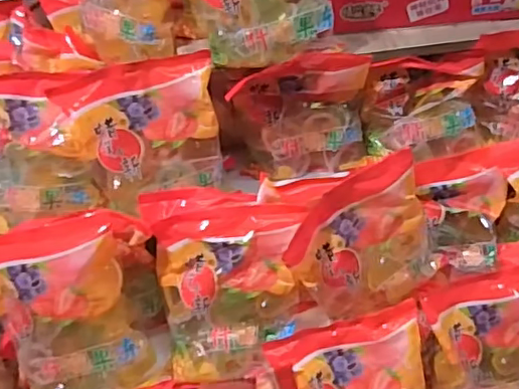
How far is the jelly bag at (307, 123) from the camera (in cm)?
67.3
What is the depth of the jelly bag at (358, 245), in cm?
62.6
